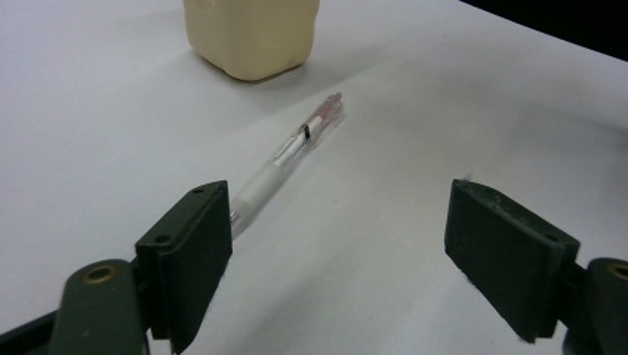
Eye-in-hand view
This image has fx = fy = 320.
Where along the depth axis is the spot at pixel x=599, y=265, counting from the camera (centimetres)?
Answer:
6.3
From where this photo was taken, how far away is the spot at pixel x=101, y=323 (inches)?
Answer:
2.0
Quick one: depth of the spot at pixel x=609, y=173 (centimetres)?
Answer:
24.4
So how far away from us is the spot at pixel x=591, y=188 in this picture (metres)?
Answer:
0.229
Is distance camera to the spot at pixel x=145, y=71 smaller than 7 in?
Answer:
No
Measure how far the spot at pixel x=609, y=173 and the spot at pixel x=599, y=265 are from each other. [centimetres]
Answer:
24.9
